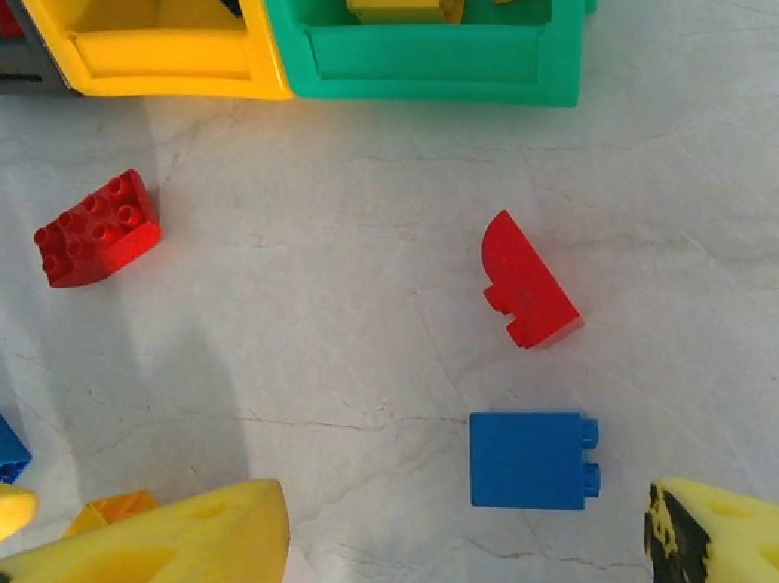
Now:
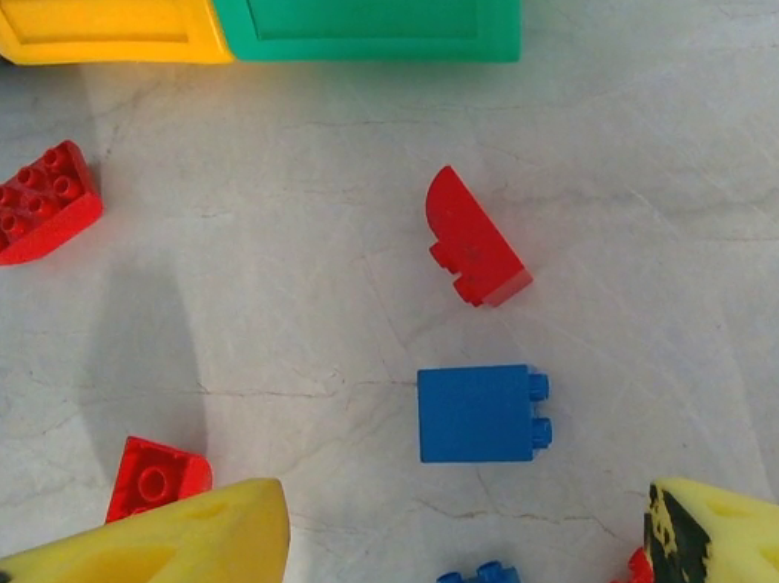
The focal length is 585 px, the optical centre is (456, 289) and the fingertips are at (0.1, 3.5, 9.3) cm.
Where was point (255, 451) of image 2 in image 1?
[304, 480]
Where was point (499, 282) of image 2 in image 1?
[552, 328]
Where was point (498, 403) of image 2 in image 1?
[550, 450]
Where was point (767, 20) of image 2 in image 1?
out of view
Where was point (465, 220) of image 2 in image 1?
[519, 264]
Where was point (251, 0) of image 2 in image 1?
[314, 42]
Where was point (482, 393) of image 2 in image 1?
[535, 440]
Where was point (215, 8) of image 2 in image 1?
[279, 48]
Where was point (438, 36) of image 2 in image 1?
[498, 81]
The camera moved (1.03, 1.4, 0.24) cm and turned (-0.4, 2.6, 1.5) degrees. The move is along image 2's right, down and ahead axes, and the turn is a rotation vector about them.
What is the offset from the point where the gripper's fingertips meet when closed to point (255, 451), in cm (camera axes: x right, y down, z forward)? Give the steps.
Match in image 1: (304, 480)
Lens distortion: small
With the camera's turn undone = (304, 480) rotated by (0.4, -2.6, -1.5) degrees = (281, 482)
Parallax in y = 482 - 451 = 31 px
Pixels from centre = 482 - 289 = 193 px
Depth = (focal length × move down - pixels from centre × move ahead) / parallax = (585 × 1.4 - 193 × 0.24) / 31 = (819 - 46.32) / 31 = 772.68 / 31 = 24.9 cm
Right of the camera = (x - centre x) × depth / focal length = (255 - 456) × 24.9 / 585 = -8.6 cm
Down from the camera = (y - centre y) × depth / focal length = (451 - 289) × 24.9 / 585 = 6.9 cm
Offset = (right, down, depth) - fingertips = (-8.6, 6.9, 24.9) - (0.1, 3.5, 9.3) = (-8.7, 3.4, 15.6) cm
Between the fingers? no
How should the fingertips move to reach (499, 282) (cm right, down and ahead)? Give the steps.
Match in image 1: (552, 328)
Lens distortion: small
With the camera's turn undone = (552, 328) rotated by (0.4, -2.6, -1.5) degrees = (526, 322)
Parallax in y = 322 - 282 = 40 px
Pixels from centre = 322 - 289 = 33 px
Depth = (focal length × move down - pixels from centre × move ahead) / parallax = (585 × 1.4 - 33 × 0.24) / 40 = (819 - 7.92) / 40 = 811.08 / 40 = 20.3 cm
Right of the camera = (x - centre x) × depth / focal length = (499 - 456) × 20.3 / 585 = 1.5 cm
Down from the camera = (y - centre y) × depth / focal length = (282 - 289) × 20.3 / 585 = -0.2 cm
Offset = (right, down, depth) - fingertips = (1.5, -0.2, 20.3) - (0.1, 3.5, 9.3) = (1.4, -3.7, 11.0) cm
Between the fingers? no
